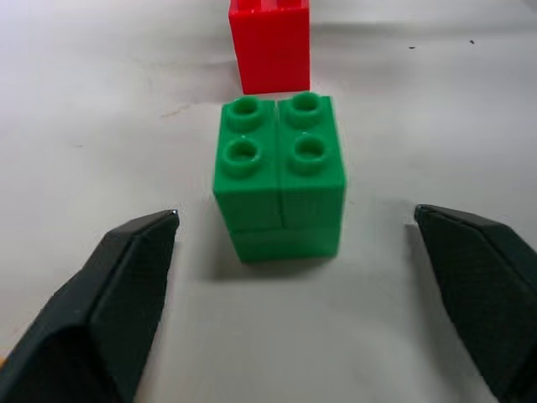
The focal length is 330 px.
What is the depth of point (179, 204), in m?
0.119
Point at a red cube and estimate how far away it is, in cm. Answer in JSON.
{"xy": [269, 28], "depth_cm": 12.7}
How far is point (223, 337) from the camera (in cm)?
9.1
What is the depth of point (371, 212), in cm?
11.3
